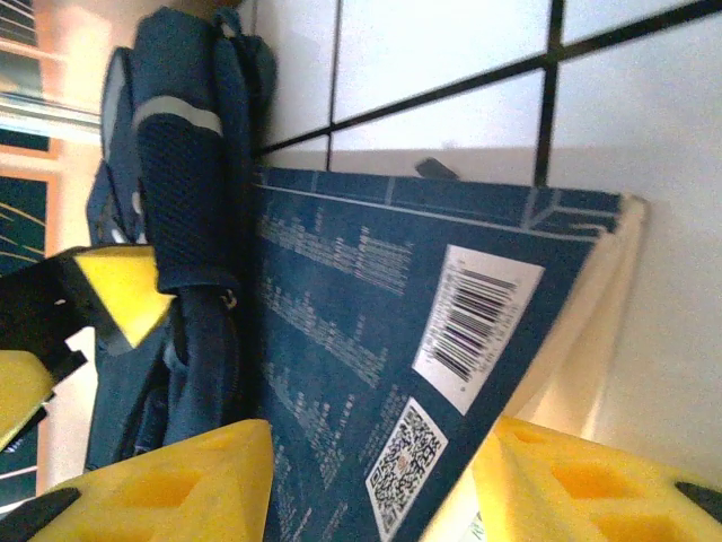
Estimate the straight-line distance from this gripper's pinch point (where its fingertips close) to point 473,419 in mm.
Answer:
23

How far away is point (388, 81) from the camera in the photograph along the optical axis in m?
0.150

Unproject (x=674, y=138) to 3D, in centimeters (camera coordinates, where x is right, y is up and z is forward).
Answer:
(5.7, 2.5, 8.0)

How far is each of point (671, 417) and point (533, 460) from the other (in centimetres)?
3.1

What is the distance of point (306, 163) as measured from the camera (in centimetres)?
19.8

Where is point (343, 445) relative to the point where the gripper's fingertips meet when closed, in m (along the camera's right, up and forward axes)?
(-0.008, -0.020, 0.049)

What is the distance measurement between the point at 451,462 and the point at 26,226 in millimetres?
783

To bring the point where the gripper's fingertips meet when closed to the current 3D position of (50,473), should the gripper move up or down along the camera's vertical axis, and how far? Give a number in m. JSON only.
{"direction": "down", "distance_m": 0.291}

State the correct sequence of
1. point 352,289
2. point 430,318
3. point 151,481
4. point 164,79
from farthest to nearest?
point 164,79
point 352,289
point 430,318
point 151,481

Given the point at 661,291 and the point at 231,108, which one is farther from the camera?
the point at 231,108

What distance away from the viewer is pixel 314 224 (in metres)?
0.176

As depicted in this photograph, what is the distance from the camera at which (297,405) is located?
0.174 m

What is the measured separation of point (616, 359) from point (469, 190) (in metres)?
0.049

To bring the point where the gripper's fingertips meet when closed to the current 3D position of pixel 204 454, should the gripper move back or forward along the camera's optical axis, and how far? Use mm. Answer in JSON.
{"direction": "back", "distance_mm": 19}

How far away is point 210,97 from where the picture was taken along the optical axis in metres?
0.227

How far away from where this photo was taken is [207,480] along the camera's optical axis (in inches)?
2.58

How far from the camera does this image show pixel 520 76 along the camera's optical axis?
0.351 feet

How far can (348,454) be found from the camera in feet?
0.455

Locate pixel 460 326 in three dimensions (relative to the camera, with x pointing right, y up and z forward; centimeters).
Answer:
(2.4, -1.2, 10.6)

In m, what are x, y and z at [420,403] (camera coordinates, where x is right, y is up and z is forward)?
(0.015, -0.033, 0.114)

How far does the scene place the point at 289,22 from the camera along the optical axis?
0.711 feet

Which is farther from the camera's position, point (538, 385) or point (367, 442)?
point (367, 442)

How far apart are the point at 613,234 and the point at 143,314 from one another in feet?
0.739

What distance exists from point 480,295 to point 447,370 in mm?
20

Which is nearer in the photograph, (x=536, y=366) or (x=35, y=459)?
(x=536, y=366)

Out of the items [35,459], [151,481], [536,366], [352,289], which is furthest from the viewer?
[35,459]

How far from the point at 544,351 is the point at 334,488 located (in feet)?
0.285
